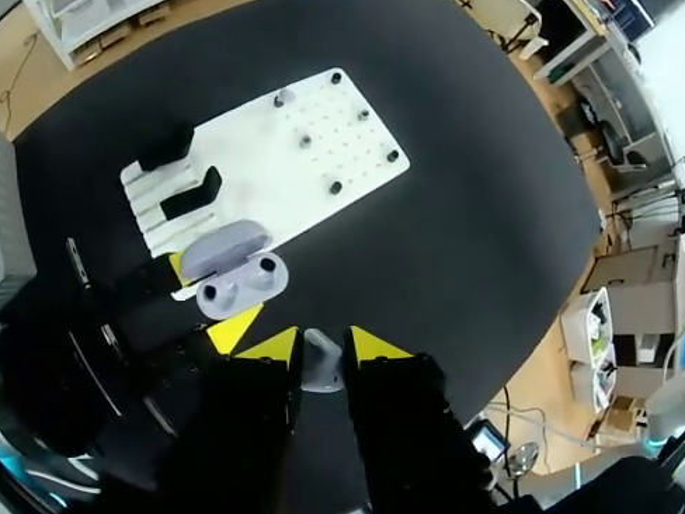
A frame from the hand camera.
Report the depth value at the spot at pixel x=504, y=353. Roughly 349 millimetres.
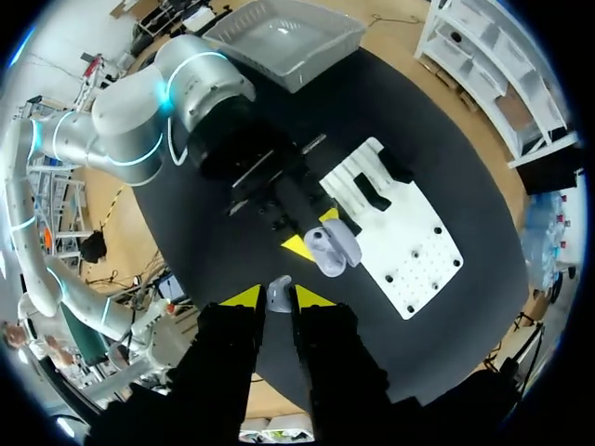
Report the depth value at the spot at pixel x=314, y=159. Roughly 323 millimetres.
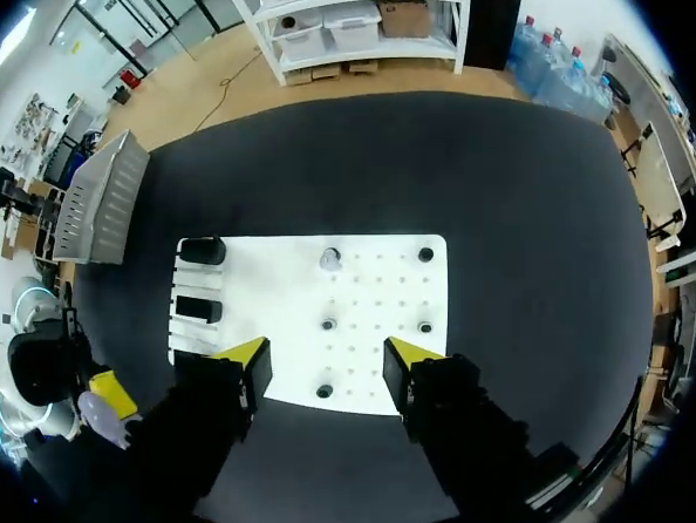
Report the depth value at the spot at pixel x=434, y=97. Roughly 244 millimetres.
